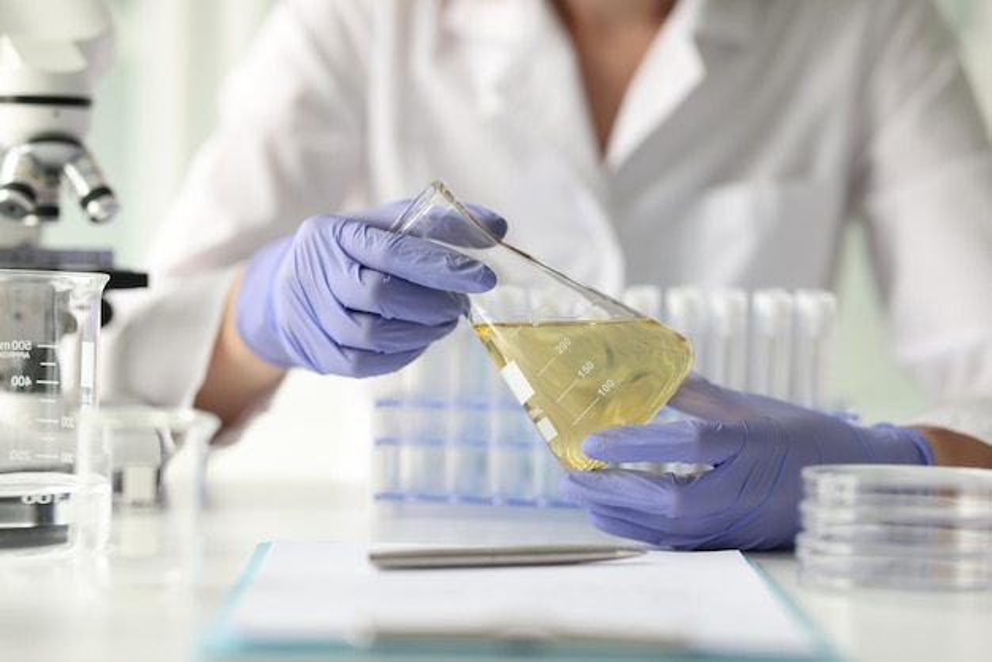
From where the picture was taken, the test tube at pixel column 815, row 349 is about 3.7 feet away.
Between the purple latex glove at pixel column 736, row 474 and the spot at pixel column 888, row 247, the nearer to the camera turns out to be the purple latex glove at pixel column 736, row 474.
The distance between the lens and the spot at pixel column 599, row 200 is 4.6 feet.
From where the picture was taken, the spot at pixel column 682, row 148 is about 4.7 feet away.
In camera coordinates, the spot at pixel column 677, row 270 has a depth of 4.7 feet.
